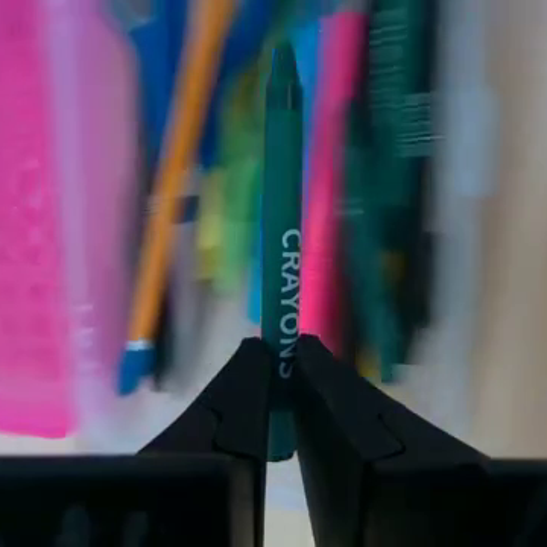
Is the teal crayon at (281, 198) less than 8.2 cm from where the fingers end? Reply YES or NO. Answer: YES.
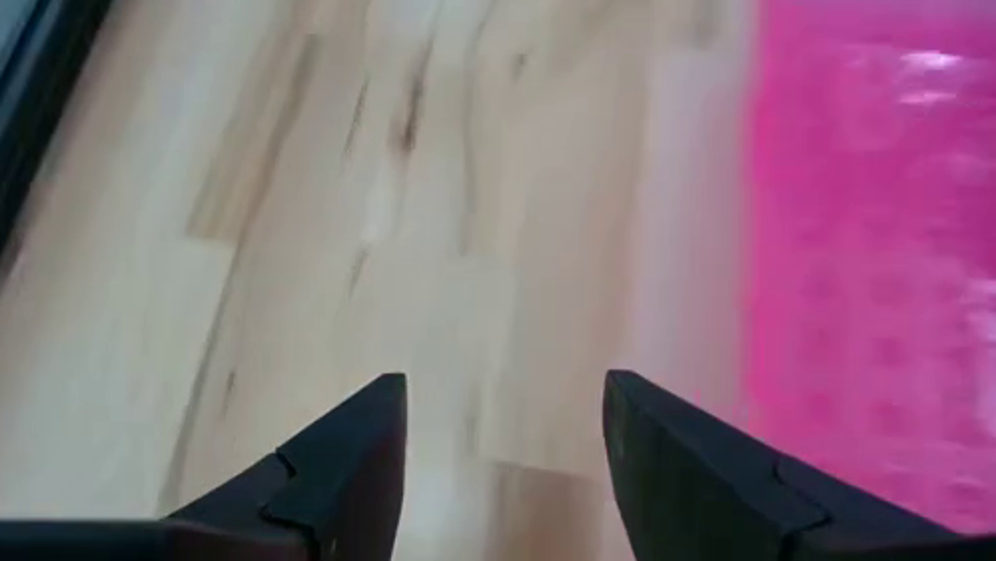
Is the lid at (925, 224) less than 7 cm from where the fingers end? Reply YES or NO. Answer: NO.
